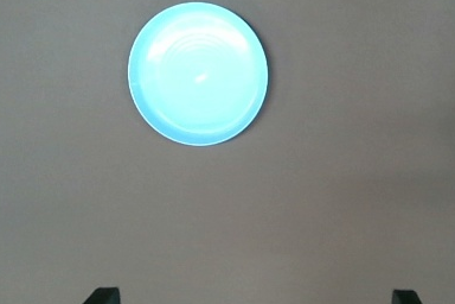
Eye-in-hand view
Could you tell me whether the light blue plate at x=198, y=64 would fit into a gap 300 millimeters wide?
Yes

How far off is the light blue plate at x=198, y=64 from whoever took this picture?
Around 0.607 meters

